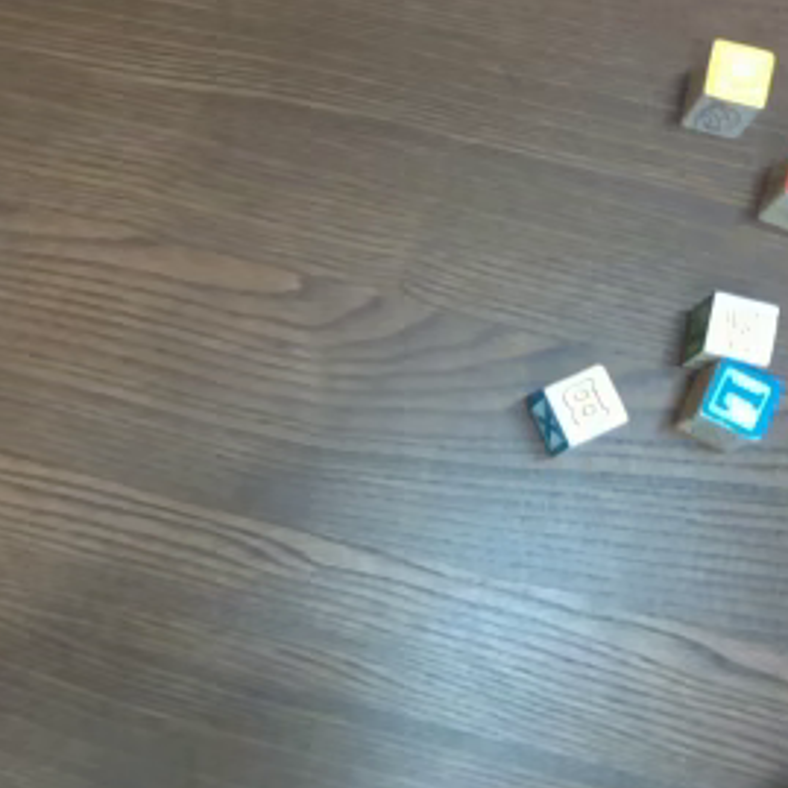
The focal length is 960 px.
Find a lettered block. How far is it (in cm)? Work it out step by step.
Pixel: (730, 89)
Endpoints: (691, 80), (765, 98)
Apparent size = sqrt((765 - 691)^2 + (98 - 80)^2) = 76 px
True size ≈ 3.5 cm
Depth = focal length * true size / apparent size = 960 * 3.5 / 76 = 44.2 cm
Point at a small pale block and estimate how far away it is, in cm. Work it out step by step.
Pixel: (575, 408)
Endpoints: (540, 428), (616, 390)
Apparent size = sqrt((616 - 540)^2 + (428 - 390)^2) = 85 px
True size ≈ 3.7 cm
Depth = focal length * true size / apparent size = 960 * 3.7 / 85 = 41.8 cm
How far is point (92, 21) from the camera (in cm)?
48.5
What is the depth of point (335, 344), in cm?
46.3
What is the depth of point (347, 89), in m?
0.481
